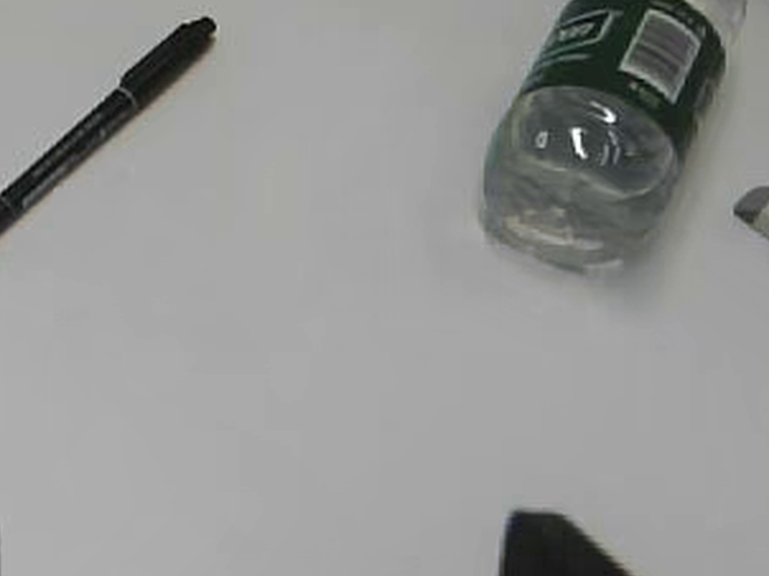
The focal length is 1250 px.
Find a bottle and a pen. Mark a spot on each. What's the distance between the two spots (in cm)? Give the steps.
Bottle: pixel (586, 156), depth ≈ 39.0 cm
Pen: pixel (179, 49), depth ≈ 46.8 cm
Gap in the image plane ≈ 13.7 cm
Depth gap = 46.8 - 39.0 = 7.8 cm
Total distance = √(gap in the image plane² + depth gap²) = √(13.7² + 7.8²) = 15.8 cm
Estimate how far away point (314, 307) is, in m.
0.413
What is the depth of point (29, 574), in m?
0.360
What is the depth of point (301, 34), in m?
0.486
